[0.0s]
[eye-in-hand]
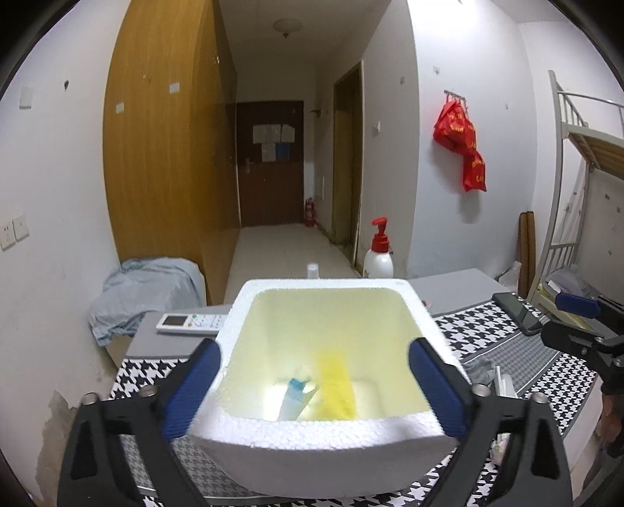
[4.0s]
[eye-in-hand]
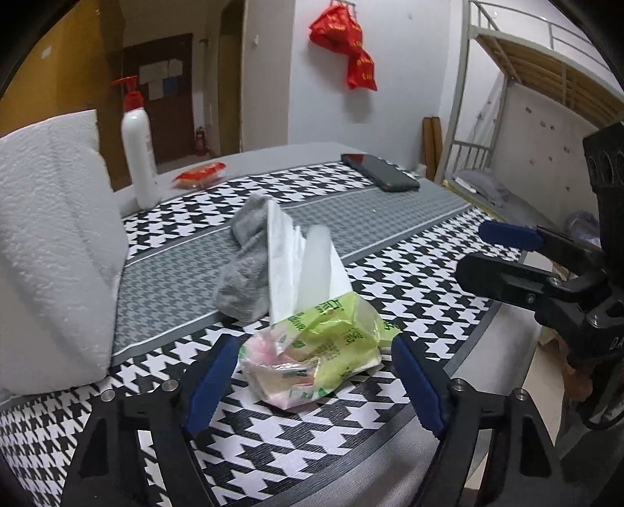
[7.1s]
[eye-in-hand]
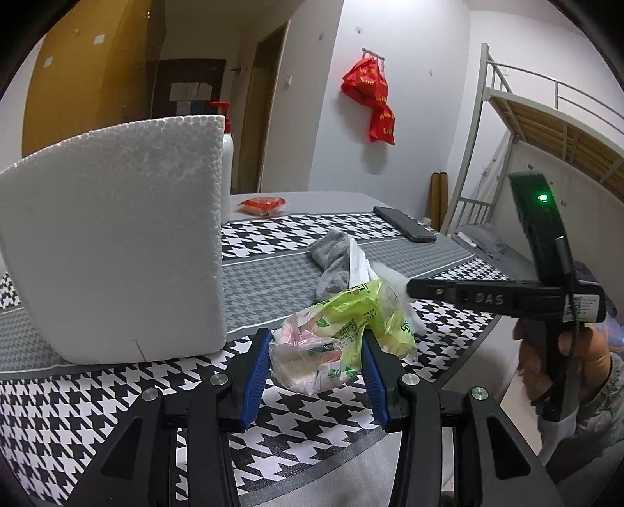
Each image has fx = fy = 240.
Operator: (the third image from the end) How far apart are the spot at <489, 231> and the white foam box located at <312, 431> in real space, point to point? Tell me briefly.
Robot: ~6.8 feet
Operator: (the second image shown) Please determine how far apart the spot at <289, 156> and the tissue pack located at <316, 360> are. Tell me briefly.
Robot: Close to 1.4 feet.
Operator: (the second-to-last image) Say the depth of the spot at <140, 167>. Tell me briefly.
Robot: About 0.8 feet from the camera.
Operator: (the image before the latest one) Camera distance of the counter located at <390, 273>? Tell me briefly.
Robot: Looks like 0.7 feet.
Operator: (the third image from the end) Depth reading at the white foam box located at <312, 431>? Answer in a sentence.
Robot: The white foam box located at <312, 431> sits about 0.3 feet away.
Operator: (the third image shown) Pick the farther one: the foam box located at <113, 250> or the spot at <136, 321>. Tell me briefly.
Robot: the spot at <136, 321>
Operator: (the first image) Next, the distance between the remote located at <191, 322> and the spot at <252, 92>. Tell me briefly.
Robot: 12.5 feet or so.
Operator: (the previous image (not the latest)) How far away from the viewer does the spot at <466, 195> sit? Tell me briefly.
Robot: Close to 3.7 feet.
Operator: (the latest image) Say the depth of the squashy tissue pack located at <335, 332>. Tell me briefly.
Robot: Close to 0.4 feet.
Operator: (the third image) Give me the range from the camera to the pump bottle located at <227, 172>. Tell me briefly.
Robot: Maybe 1.1 feet.
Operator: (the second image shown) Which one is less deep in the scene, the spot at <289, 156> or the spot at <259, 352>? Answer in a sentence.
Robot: The spot at <259, 352> is nearer the lens.
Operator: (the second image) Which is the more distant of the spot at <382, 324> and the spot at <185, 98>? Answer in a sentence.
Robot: I'd go with the spot at <185, 98>.
